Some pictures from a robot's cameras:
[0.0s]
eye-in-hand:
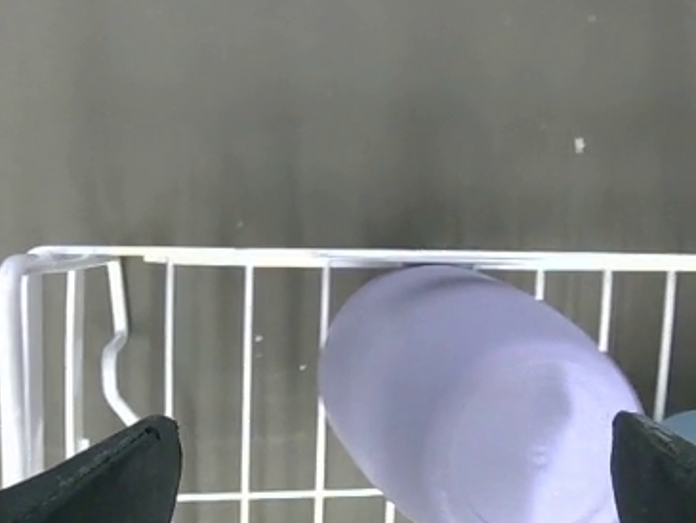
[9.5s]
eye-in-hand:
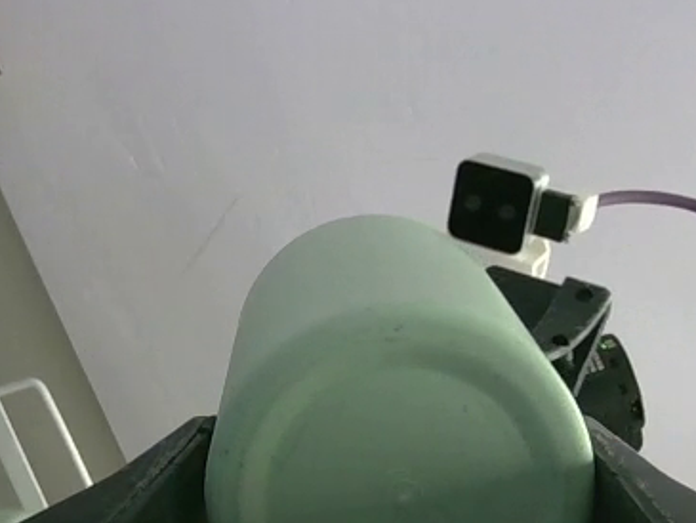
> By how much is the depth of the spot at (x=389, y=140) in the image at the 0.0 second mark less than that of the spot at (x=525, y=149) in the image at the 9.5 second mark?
0.440m
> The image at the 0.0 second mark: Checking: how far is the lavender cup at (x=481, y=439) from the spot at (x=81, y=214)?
0.195m
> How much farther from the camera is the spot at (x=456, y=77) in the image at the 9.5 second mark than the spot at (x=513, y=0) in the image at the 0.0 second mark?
0.430m
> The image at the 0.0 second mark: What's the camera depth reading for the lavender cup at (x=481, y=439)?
0.151m
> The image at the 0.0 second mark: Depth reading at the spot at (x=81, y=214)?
0.288m
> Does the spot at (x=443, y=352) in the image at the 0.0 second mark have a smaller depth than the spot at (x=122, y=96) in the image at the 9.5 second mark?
yes
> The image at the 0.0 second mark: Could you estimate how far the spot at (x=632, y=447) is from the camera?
0.129m
